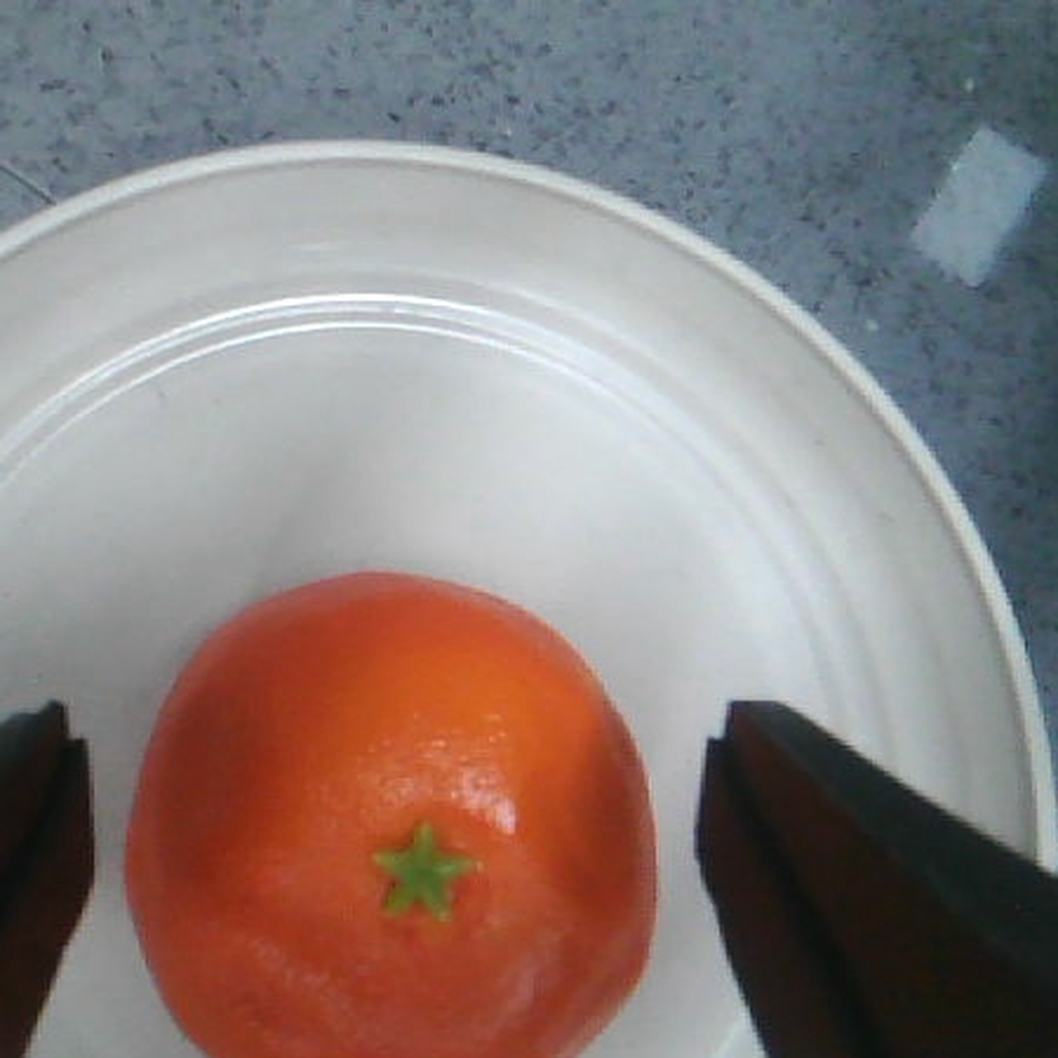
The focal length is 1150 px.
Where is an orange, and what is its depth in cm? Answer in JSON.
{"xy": [391, 859], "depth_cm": 12.8}
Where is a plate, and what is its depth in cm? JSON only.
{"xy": [245, 375], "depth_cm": 20.5}
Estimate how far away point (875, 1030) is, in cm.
8.4
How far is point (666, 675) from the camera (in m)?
0.20
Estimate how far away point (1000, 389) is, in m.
0.22
